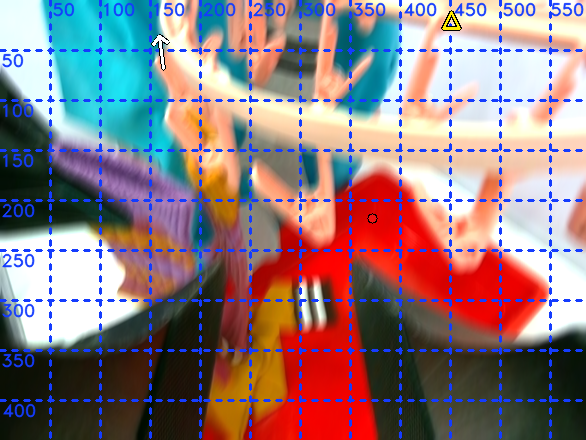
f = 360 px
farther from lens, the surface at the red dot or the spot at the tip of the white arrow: The surface at the red dot.
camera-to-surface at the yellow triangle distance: 6.6 inches.
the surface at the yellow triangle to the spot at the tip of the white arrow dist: 9.1 inches.
